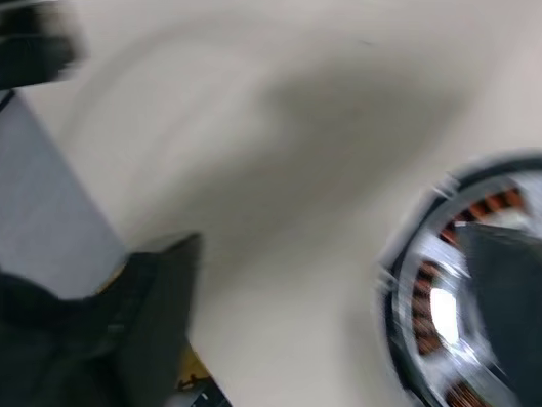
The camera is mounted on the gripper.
* **true distance the spoked rotor at [442, 320] to the surface at [240, 271]:** 81mm.
* **farther-by the surface at [142, 231] vs the surface at [401, 378]:** 75mm.
* **closest to lens, the spoked rotor at [442, 320] or the surface at [440, 80]:** The spoked rotor at [442, 320].
